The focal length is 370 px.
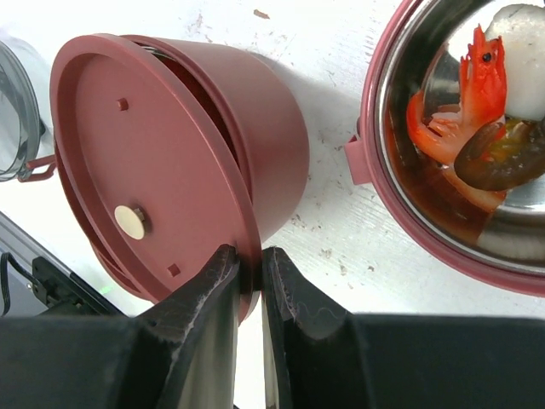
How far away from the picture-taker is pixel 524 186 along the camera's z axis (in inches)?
7.96

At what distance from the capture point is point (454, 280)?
0.774 feet

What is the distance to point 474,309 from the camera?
236mm

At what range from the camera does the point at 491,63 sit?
0.484 ft

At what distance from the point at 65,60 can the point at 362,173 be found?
0.458ft

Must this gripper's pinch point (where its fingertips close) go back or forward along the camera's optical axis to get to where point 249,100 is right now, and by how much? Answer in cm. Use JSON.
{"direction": "forward", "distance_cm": 2.6}

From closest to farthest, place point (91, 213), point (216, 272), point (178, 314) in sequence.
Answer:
point (178, 314) → point (216, 272) → point (91, 213)

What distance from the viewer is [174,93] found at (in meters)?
0.117

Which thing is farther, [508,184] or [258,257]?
[508,184]

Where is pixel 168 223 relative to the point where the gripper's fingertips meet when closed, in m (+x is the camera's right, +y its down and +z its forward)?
(-0.041, -0.009, 0.026)

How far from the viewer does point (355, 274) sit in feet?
0.875

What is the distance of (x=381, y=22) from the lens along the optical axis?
0.210 meters

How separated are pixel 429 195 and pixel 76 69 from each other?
18.4 cm

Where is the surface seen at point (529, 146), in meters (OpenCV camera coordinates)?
(0.113, -0.026, 0.165)

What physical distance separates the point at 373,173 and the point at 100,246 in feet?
0.534

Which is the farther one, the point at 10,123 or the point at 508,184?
the point at 10,123

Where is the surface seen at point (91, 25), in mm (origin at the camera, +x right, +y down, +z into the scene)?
(-156, -154, 310)

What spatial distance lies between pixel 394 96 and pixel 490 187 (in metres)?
0.066

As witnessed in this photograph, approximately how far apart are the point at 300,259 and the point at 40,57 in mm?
321

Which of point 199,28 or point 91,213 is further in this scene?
point 199,28

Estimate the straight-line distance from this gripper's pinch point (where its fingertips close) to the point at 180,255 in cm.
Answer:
5.1

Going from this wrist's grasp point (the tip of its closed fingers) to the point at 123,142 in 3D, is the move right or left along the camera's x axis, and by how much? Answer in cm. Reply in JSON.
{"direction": "left", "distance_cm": 6.0}

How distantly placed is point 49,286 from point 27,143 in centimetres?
21.3

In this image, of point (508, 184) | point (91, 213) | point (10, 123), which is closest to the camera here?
point (508, 184)

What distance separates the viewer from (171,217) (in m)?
0.171

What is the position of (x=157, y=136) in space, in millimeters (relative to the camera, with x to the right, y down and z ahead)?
(-47, -28, 148)

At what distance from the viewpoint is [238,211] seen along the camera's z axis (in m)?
0.124
